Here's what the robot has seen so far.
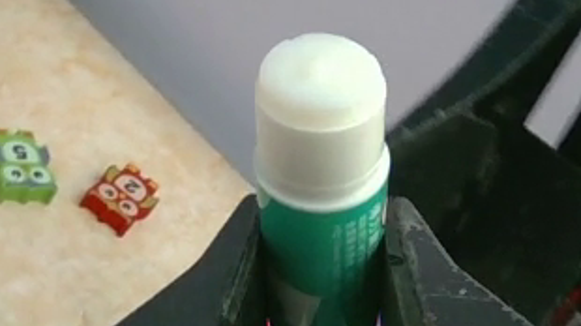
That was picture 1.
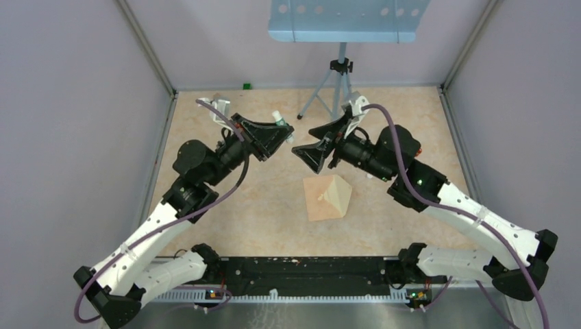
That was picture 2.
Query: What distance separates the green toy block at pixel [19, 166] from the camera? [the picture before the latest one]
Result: Approx. 68.1 cm.
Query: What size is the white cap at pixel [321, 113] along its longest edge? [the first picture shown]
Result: Approx. 2.4 cm.
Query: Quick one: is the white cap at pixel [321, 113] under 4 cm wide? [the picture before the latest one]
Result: Yes.
